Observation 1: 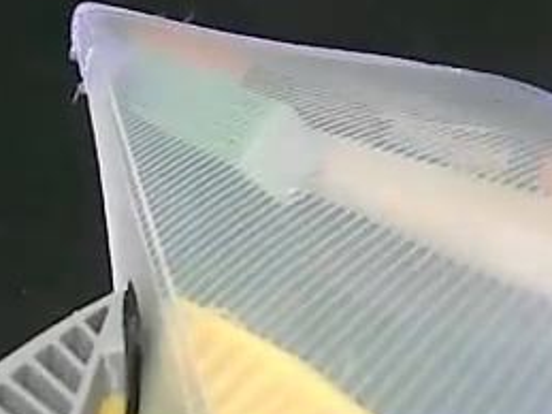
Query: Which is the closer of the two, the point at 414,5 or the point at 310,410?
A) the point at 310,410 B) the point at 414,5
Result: A)
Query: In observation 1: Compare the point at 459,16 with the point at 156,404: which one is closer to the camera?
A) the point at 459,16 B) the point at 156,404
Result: B)
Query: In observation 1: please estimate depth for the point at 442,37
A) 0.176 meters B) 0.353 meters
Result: B)
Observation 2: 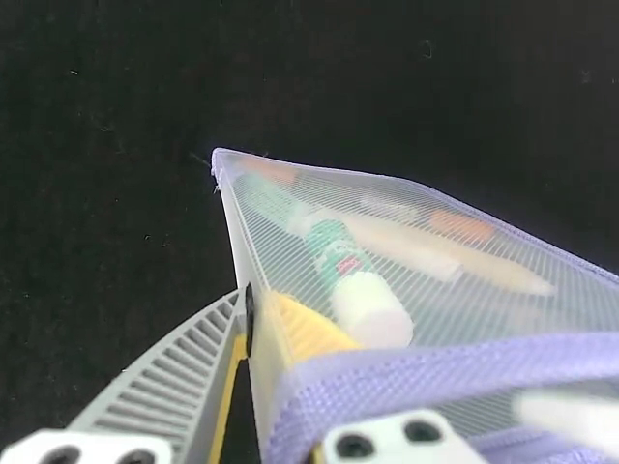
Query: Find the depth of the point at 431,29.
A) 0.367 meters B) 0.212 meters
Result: A)
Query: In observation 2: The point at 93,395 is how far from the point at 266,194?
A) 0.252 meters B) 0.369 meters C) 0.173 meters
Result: C)
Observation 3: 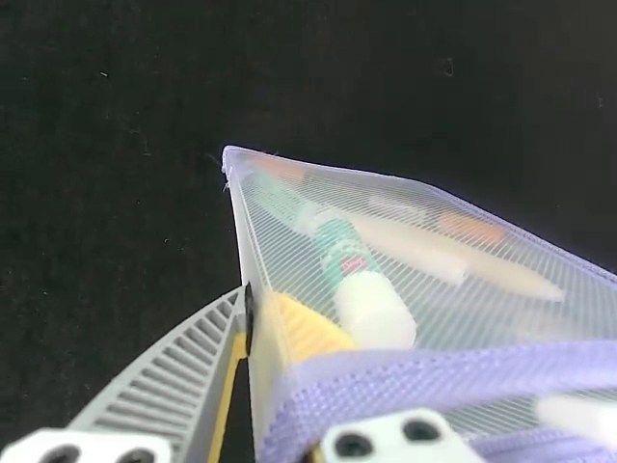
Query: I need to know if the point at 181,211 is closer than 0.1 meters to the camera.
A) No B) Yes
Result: A)
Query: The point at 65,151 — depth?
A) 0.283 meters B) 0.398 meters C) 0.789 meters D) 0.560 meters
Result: A)
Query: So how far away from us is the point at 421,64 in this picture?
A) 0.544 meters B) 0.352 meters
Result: B)
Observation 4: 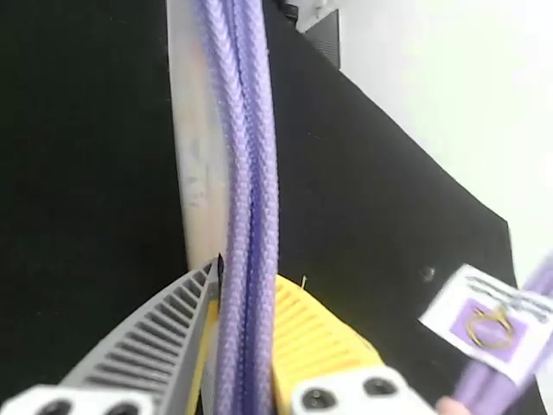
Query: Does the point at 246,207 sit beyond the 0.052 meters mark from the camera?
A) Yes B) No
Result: A)
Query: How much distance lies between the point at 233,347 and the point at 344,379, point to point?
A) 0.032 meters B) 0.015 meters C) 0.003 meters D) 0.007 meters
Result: A)
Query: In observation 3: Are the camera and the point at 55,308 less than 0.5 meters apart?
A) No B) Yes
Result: B)
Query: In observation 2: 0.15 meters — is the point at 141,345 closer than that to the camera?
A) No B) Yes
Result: A)
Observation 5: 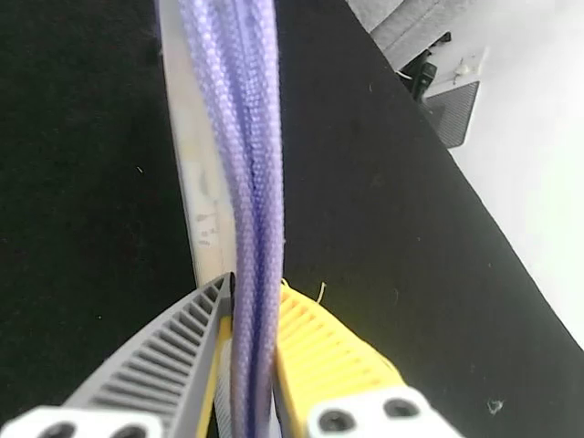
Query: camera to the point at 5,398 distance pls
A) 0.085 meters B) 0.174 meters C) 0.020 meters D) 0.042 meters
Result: B)
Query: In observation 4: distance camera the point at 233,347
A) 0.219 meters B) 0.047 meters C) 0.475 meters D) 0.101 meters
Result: D)
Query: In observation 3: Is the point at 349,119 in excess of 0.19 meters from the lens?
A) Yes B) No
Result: A)
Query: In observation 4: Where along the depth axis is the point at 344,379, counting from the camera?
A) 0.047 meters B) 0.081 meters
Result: B)
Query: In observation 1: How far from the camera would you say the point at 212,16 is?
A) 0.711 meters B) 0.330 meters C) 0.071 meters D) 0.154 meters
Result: B)
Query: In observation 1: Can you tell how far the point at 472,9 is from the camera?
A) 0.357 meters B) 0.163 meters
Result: A)
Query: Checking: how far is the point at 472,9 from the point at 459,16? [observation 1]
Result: 0.006 meters
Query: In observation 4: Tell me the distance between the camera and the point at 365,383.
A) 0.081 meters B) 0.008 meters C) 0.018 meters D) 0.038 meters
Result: A)
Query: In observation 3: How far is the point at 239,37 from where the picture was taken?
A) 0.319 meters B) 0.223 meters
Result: A)
